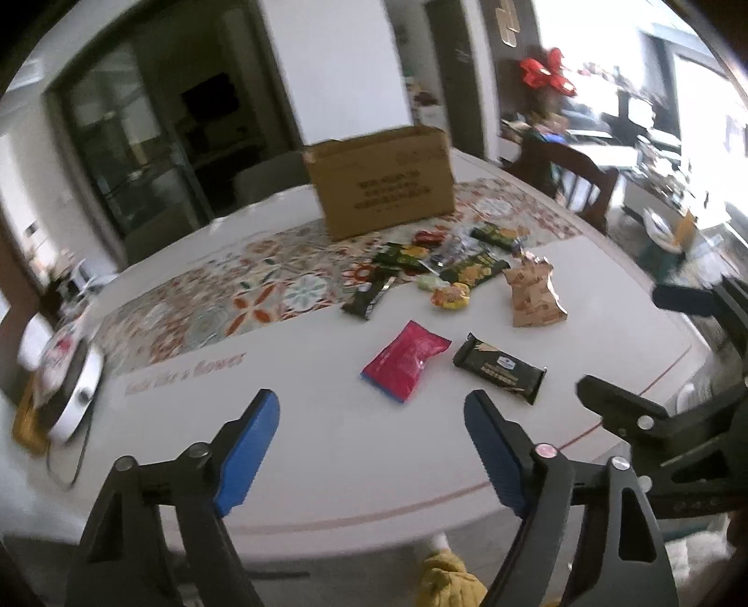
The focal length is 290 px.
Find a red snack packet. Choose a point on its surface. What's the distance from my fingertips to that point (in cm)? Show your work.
Where the fingertips would meet: at (370, 392), depth ~ 13.1 cm
Red snack packet: at (396, 370), depth ~ 27.1 cm
Ahead = object depth - fingertip depth = 27.1 - 13.1 = 14.0 cm
Right of the fingertips ~ 2.5 cm
Down from the fingertips ~ 1.5 cm
Straight-line distance = sqrt(ahead**2 + right**2 + down**2) = sqrt(14.0**2 + 2.5**2 + 1.5**2) = 14.3 cm
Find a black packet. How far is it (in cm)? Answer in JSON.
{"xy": [479, 357], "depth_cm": 26.5}
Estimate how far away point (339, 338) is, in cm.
33.5
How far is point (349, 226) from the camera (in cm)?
46.9
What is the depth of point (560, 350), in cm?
25.4
